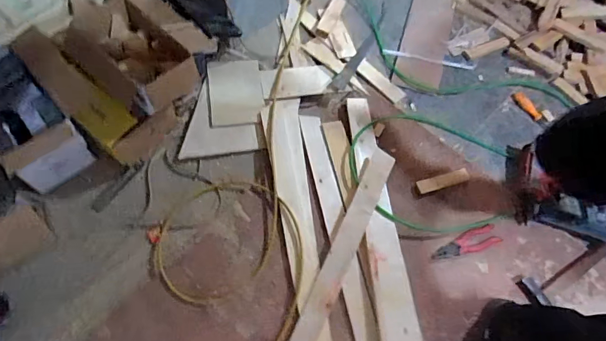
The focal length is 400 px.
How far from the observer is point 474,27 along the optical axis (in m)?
1.342

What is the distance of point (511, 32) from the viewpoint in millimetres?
1330

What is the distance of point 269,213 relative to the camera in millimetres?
1057

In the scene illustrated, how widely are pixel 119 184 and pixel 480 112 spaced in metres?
1.082

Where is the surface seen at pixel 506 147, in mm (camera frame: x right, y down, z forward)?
(600, -68, 1172)

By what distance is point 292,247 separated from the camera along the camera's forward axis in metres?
1.026

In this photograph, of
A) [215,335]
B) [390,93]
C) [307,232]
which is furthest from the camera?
[390,93]

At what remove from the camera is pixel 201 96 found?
3.899 ft

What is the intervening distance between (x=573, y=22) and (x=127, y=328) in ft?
5.350

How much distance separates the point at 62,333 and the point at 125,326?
0.142 meters

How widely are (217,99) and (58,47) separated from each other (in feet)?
1.375

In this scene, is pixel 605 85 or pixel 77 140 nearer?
pixel 77 140

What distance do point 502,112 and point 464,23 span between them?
34.3cm

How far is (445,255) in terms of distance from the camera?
1.028 meters

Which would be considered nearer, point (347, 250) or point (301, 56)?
point (347, 250)

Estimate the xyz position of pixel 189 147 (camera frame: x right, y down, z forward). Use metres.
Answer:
(-0.320, -0.063, 1.117)

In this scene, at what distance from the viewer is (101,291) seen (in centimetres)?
96.6

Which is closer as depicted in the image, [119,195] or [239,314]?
[239,314]

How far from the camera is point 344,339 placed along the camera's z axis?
0.929 m

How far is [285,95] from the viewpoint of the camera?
120.0 cm

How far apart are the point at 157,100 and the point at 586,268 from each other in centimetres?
124.1

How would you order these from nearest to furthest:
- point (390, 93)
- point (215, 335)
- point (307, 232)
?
point (215, 335), point (307, 232), point (390, 93)

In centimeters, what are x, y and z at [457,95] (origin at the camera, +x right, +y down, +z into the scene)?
(48.9, -23.5, 125.4)
